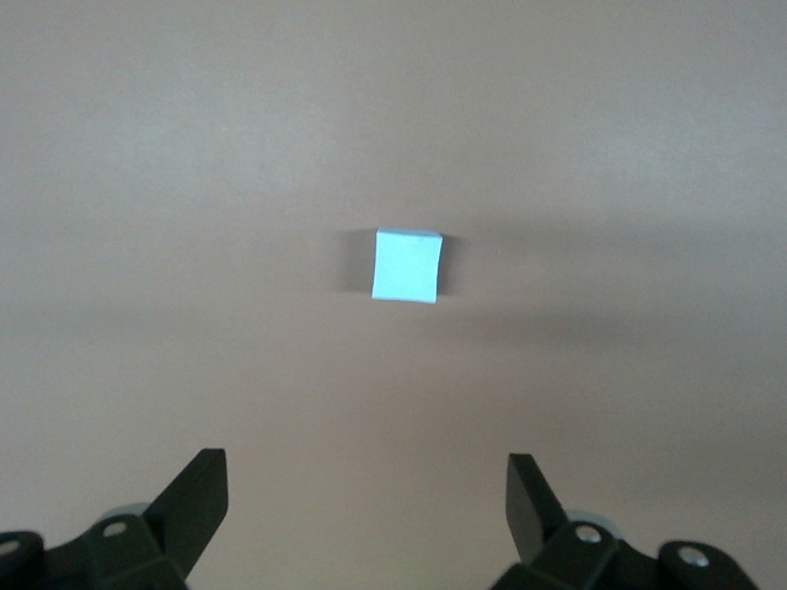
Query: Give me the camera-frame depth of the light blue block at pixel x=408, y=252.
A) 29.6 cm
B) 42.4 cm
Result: B
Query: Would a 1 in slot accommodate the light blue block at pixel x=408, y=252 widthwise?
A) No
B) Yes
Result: A
